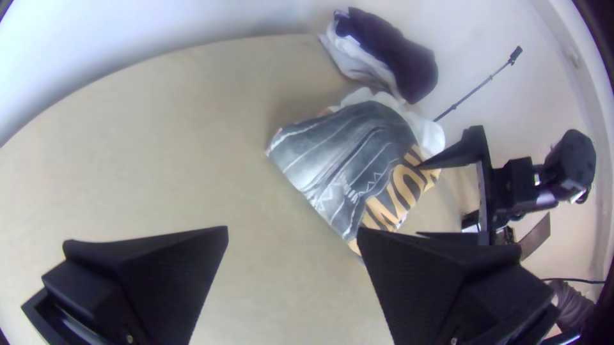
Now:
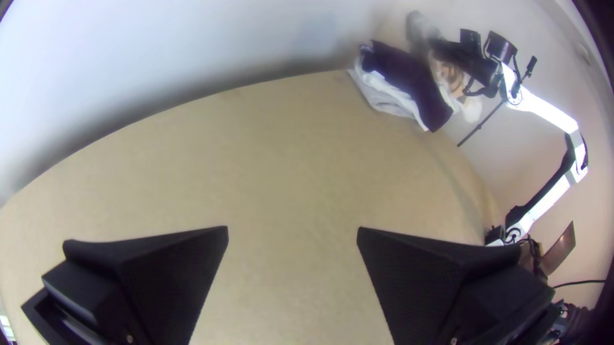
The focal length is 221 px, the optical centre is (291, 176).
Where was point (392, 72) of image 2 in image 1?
[368, 39]
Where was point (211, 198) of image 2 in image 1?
[149, 178]
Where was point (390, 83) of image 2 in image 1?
[365, 50]
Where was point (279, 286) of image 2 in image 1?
[232, 285]
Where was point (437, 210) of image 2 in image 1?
hidden
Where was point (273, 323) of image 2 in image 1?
[228, 329]
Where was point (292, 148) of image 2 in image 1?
[248, 115]
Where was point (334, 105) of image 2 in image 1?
[300, 69]
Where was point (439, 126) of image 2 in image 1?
[417, 99]
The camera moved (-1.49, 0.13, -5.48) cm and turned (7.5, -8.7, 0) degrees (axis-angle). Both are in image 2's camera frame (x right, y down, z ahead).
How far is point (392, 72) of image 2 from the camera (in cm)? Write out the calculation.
Same point in image 1: (368, 39)
Lens distortion: too large to triangulate
Estimated depth ≈ 47.5 cm
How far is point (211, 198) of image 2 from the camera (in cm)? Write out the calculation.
Same point in image 1: (149, 178)
Lens distortion: too large to triangulate
Estimated depth ≈ 27.2 cm
